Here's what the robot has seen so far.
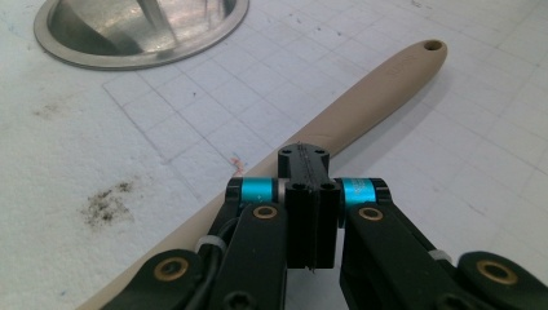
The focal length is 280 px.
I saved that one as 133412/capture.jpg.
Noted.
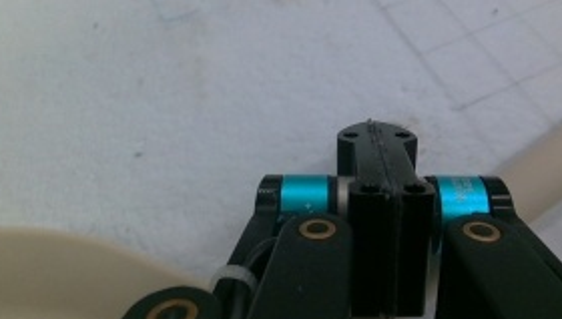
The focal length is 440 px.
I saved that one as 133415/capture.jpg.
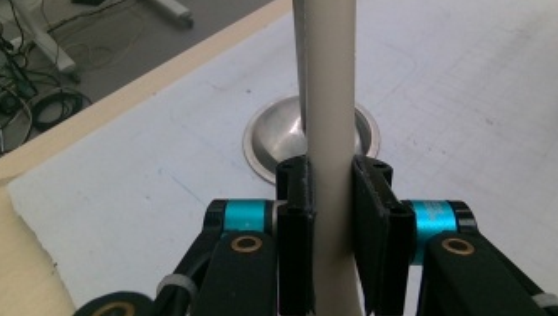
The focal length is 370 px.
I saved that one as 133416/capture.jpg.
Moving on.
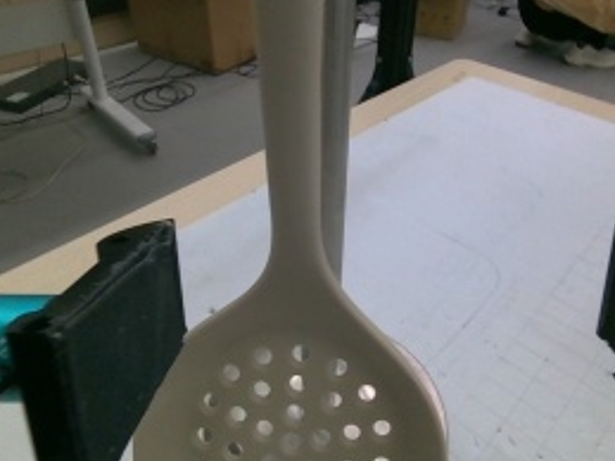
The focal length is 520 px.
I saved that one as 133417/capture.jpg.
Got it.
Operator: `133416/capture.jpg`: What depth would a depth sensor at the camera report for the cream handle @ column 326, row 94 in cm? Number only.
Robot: 9.4
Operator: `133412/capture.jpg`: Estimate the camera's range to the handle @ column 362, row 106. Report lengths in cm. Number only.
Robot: 13.0
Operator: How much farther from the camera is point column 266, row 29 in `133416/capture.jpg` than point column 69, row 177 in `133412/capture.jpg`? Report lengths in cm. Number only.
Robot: 43.4
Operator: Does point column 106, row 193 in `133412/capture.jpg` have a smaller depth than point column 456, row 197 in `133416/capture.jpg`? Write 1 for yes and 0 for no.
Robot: 1
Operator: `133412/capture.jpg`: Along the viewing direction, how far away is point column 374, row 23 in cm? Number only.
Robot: 19.4
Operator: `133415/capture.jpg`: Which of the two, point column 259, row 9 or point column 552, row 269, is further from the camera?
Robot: point column 259, row 9
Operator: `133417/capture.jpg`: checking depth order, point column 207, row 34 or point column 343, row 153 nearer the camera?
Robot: point column 343, row 153
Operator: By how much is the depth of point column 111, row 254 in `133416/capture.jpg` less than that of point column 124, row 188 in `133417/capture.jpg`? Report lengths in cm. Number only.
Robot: 126.2
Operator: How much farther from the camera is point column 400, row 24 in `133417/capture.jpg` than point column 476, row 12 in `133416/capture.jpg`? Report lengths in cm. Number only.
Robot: 95.4
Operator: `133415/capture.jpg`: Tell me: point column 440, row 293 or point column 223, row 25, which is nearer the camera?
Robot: point column 440, row 293
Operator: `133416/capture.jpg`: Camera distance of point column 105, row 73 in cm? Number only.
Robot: 160.7
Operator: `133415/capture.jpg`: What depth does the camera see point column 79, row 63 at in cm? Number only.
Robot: 14.7
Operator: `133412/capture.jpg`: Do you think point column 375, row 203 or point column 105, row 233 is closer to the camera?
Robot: point column 375, row 203
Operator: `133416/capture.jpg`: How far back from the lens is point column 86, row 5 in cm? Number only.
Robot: 200.1
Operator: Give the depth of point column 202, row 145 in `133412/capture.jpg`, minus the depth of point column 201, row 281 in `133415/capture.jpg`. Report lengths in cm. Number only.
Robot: 3.7
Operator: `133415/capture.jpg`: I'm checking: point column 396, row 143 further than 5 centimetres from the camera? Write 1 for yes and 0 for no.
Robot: 1
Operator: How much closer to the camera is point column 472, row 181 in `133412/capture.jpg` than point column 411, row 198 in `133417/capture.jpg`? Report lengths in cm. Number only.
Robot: 35.3
